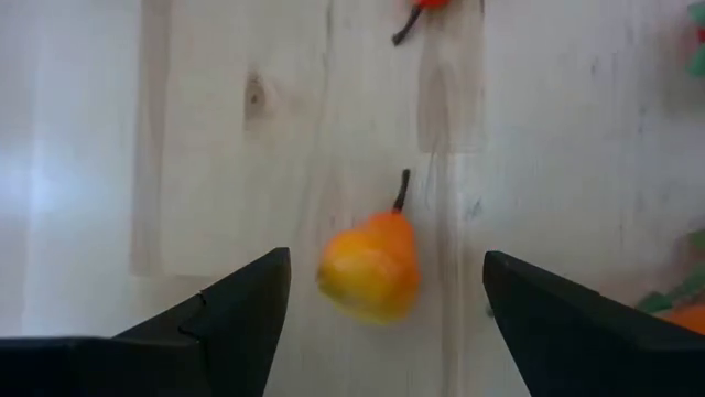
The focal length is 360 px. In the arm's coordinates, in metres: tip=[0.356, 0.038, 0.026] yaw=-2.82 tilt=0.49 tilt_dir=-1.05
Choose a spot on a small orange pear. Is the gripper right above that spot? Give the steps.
Small orange pear: at (371, 268)
Where the gripper would land: (388, 264)
Gap right in the image ≈ -0.004 m
Gap up in the image ≈ -0.001 m
Image right, in the arm's axes = (cos(yaw), sin(yaw)) = (cos(-2.82), sin(-2.82)) = (-0.949, -0.316)
Image up, in the arm's axes = (-sin(yaw), cos(yaw)) = (0.316, -0.949)
Move = gap right × image right + gap up × image up = -0.004 × (-0.949, -0.316) + (-0.001) × (0.316, -0.949) = (0.003, 0.002) m
Goal = tip + move = (0.356, 0.038) + (0.003, 0.002) = (0.359, 0.040) m
Distance to move = √(0.003² + 0.002²) = 0.004 m
Lined up (within 0.02 m)? 0.004 < 0.02, so yes
